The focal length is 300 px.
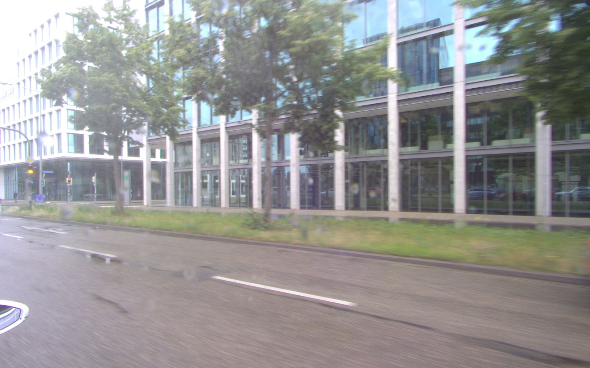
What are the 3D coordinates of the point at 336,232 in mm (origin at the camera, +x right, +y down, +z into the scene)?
(1402, 1441, 10440)

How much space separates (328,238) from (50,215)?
1686 cm

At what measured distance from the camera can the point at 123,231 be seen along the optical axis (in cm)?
1180

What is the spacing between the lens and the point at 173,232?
10.8 meters

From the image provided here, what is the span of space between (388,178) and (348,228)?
11136 mm

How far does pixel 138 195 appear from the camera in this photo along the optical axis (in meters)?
55.9

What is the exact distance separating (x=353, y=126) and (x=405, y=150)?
4.61m

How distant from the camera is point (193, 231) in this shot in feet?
34.5

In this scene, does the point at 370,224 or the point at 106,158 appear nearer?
the point at 370,224

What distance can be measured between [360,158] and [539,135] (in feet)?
33.7

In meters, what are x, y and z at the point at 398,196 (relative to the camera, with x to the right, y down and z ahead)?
(6.61, 0.44, 19.34)

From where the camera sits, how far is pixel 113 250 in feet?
25.6

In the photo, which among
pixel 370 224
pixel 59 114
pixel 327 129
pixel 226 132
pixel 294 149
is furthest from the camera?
pixel 59 114

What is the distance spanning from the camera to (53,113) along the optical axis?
4756 centimetres

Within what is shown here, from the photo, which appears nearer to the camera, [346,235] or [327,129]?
[346,235]

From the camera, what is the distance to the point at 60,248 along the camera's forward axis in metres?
8.07

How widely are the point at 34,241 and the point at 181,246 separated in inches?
193

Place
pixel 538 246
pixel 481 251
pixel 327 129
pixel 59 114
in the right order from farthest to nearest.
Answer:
pixel 59 114 > pixel 327 129 > pixel 538 246 > pixel 481 251

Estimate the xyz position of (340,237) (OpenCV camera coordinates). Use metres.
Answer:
(1.31, 1.35, 8.83)

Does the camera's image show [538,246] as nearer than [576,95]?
No

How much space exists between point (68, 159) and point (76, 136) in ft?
17.8

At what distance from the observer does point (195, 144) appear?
95.3 ft

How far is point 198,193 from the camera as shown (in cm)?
2908
